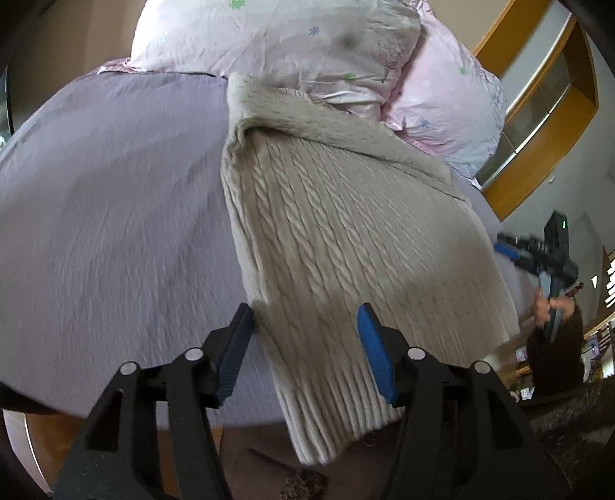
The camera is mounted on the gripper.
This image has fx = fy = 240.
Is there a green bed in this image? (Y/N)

N.

Locate a lilac-sheeted bed with one point. It may not be in the frame, in which case answer "not visible".

<115, 215>

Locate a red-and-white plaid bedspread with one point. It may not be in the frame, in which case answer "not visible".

not visible

